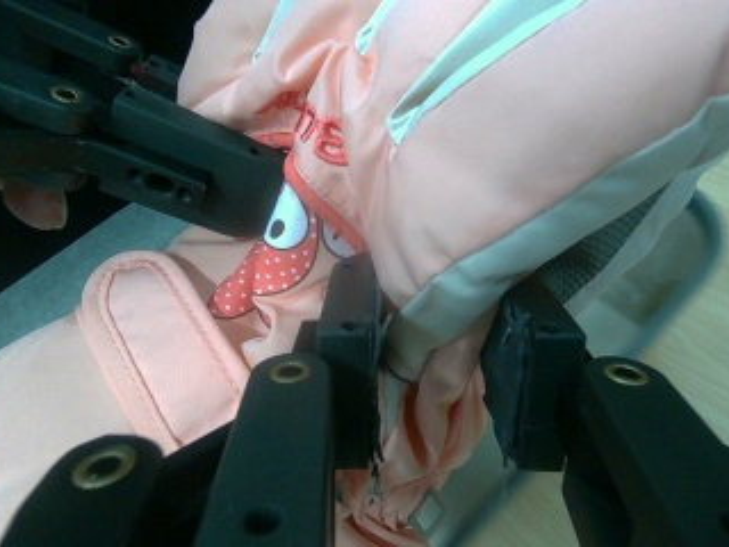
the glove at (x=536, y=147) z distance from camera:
6.4 cm
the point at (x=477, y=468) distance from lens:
26.4 cm
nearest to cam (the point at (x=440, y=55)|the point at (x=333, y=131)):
The point at (x=440, y=55)
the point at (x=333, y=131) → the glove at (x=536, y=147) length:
4.2 cm
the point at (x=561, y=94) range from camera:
6.1 cm
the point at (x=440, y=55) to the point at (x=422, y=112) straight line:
0.8 cm
